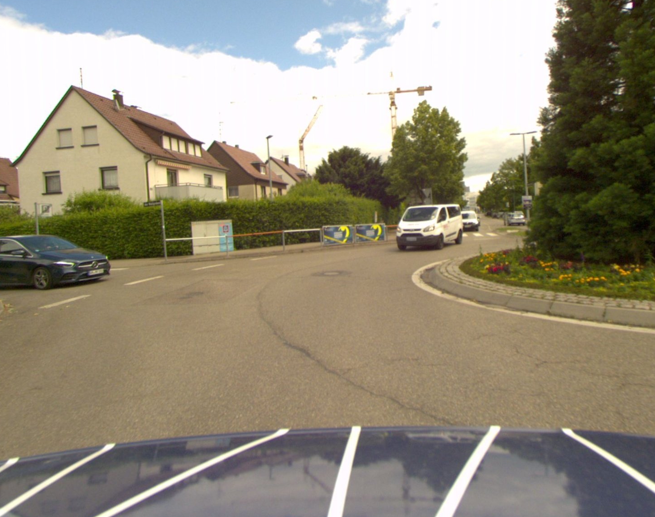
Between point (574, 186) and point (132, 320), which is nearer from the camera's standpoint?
point (132, 320)

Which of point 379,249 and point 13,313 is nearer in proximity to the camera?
point 13,313

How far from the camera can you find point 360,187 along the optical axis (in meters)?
36.5

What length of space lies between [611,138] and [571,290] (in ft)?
11.4

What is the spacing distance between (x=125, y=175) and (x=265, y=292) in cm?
2117

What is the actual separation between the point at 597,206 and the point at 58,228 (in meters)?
23.6

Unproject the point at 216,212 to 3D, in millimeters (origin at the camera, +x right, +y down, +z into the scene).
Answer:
(-5585, -2446, 21410)

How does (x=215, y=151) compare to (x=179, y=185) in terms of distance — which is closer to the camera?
(x=179, y=185)

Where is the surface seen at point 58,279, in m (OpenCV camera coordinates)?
(-7.13, 0.50, 11.68)

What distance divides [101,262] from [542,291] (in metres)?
11.8

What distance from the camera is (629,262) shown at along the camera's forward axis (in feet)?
29.8

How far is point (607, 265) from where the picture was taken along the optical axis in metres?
8.34

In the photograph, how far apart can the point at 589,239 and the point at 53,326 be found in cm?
1063

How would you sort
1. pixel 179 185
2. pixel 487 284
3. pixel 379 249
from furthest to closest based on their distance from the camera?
pixel 179 185
pixel 379 249
pixel 487 284

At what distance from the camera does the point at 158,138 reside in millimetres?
29467

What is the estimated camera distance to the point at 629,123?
318 inches

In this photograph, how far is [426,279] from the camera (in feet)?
35.2

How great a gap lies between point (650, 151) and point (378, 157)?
100ft

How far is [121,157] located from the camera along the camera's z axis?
2684cm

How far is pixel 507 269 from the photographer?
901cm

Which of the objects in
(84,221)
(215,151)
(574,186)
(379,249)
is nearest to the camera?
(574,186)

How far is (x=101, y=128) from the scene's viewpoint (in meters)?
27.8

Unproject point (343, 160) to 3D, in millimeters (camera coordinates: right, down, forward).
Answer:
(1586, -9082, 37074)
